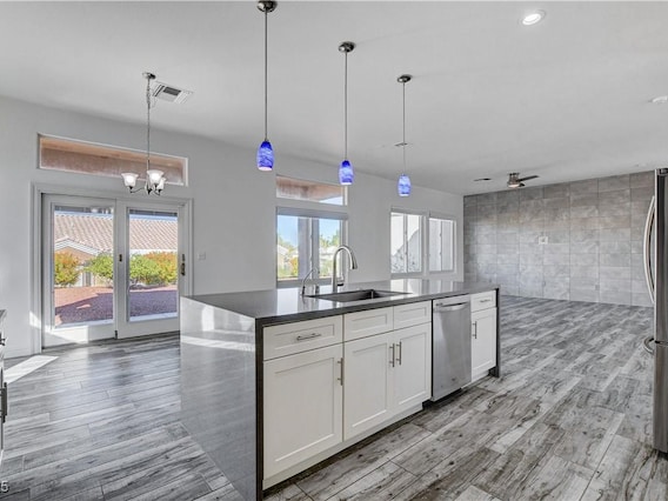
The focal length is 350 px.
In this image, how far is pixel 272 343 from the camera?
65.5 inches

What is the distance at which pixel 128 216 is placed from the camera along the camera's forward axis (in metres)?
4.63

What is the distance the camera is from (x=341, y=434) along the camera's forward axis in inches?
78.9

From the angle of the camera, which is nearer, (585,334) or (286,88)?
(286,88)

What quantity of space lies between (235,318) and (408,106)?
134 inches

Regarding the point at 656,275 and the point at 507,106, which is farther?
the point at 507,106

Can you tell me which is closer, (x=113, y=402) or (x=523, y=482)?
(x=523, y=482)

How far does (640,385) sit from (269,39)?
14.4 feet

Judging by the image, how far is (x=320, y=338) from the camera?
1.88 meters

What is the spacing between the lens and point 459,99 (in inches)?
154

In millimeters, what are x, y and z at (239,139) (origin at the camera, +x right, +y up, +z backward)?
(-1430, 1671, -5170)

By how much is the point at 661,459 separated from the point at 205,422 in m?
2.68

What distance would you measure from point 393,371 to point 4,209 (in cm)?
448

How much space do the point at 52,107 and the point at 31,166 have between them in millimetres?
743

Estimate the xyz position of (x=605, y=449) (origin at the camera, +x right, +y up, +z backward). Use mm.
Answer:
(1660, -1225, -2217)

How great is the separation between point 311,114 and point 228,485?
384 centimetres

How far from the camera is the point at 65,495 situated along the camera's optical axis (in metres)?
1.68

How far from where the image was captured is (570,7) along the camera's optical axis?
246cm

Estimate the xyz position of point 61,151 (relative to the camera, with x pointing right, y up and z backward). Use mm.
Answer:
(-3405, 1242, -4196)

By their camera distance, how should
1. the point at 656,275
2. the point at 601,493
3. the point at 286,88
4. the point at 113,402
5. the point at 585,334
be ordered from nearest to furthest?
the point at 601,493 → the point at 656,275 → the point at 113,402 → the point at 286,88 → the point at 585,334

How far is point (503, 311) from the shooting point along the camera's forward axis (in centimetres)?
714

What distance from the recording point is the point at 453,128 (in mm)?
4872

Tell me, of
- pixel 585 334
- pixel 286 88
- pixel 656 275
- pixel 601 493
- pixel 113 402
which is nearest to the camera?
pixel 601 493
